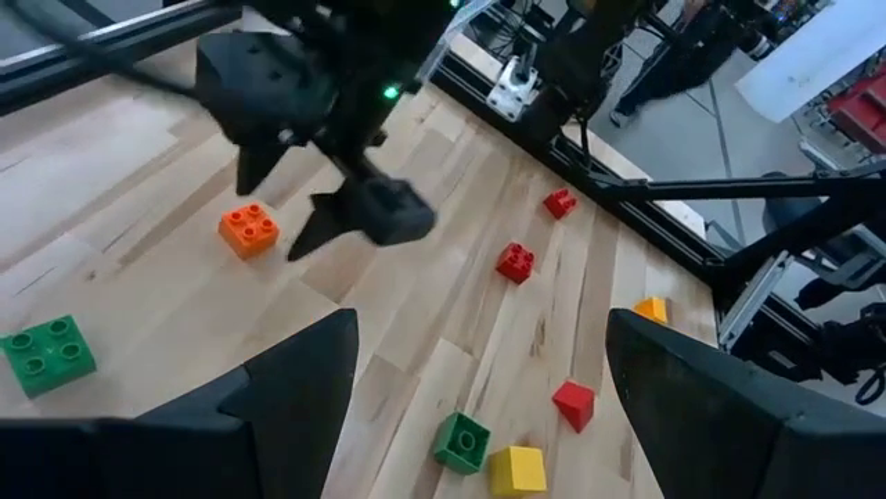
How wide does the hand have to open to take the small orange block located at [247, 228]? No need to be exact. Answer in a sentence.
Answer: The real-world width of the small orange block located at [247, 228] is close to 36 millimetres.
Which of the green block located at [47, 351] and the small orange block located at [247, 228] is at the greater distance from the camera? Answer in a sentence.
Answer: Of the green block located at [47, 351] and the small orange block located at [247, 228], the one farther from the camera is the small orange block.
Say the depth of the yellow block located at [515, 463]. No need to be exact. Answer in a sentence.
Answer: The range from the camera to the yellow block located at [515, 463] is 331 millimetres.
